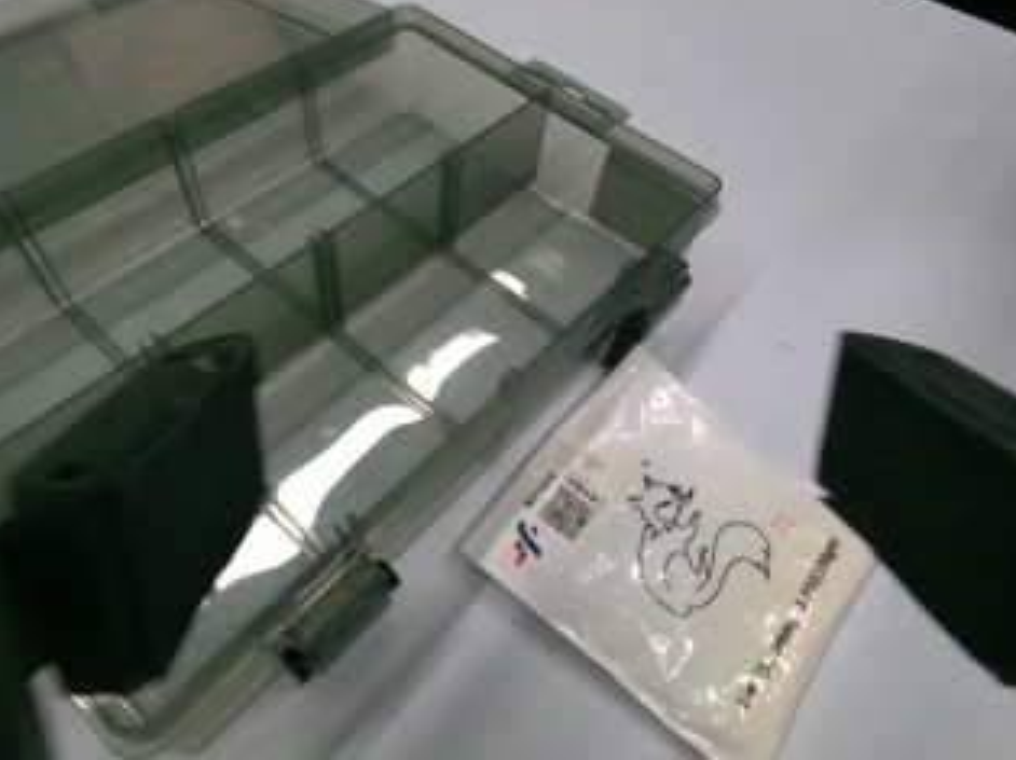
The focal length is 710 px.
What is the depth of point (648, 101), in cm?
29.6
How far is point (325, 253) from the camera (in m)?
0.182
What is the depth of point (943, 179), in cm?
28.8
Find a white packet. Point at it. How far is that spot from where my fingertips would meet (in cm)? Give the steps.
Where the fingertips would meet: at (561, 384), depth ≈ 11.2 cm
White packet: at (668, 544), depth ≈ 17.6 cm
Forward = object depth - fingertip depth = 17.6 - 11.2 = 6.4 cm
Right of the fingertips ≈ 3.3 cm
Down from the fingertips ≈ 4.1 cm
Straight-line distance = sqrt(forward^2 + right^2 + down^2) = sqrt(6.4^2 + 3.3^2 + 4.1^2) = 8.3 cm
